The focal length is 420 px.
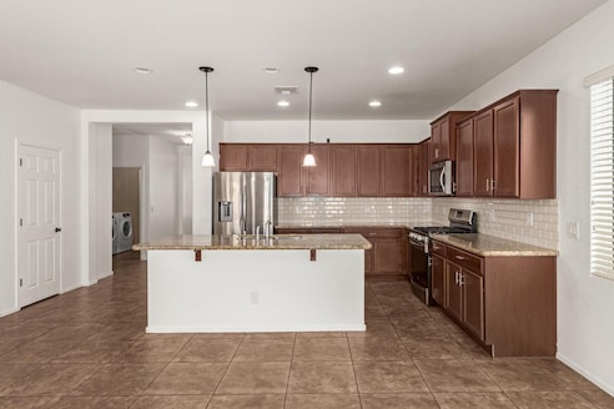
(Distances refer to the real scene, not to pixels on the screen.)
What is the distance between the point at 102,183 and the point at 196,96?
242 cm

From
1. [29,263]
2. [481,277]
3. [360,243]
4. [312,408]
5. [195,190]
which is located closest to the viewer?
[312,408]

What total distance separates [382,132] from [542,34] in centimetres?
376

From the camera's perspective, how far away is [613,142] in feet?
9.04

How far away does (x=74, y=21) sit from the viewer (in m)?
3.09

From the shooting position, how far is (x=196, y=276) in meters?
4.21

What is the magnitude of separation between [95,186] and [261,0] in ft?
15.6

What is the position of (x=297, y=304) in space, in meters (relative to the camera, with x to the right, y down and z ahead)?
(-0.09, 1.00, 4.21)

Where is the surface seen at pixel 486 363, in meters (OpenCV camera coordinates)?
(1.42, 1.26, 3.31)

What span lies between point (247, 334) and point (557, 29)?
3.75 m

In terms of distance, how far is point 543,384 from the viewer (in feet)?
9.57

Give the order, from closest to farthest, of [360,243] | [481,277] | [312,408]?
[312,408], [481,277], [360,243]

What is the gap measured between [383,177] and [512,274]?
3.52 meters

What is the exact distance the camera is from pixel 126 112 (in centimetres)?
619

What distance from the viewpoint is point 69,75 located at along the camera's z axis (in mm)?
4458

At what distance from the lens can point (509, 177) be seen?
11.5 feet

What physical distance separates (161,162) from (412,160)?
17.8 ft

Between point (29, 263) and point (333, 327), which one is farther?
point (29, 263)

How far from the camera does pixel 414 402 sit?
2705 millimetres

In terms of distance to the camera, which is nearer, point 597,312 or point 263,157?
point 597,312

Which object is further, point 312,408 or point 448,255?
point 448,255

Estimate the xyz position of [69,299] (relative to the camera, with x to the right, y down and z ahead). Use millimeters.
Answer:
(-3032, 1218, 5518)

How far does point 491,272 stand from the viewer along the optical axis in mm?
3395
